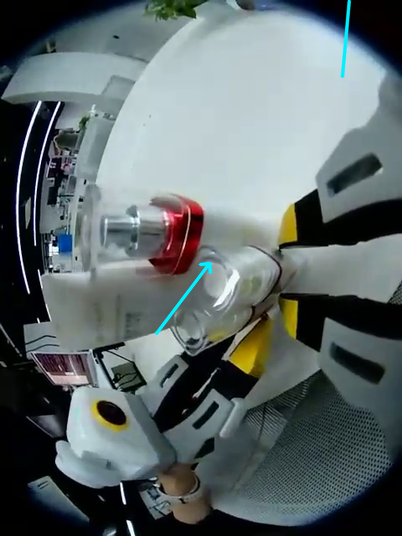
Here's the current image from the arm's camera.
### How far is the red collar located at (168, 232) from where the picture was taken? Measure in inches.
2.9

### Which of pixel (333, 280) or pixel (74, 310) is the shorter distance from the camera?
pixel (74, 310)

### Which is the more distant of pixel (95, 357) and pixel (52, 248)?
pixel (52, 248)

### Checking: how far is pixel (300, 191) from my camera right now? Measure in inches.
5.5

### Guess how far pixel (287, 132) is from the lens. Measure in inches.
5.2

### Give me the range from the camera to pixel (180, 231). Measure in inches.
2.9

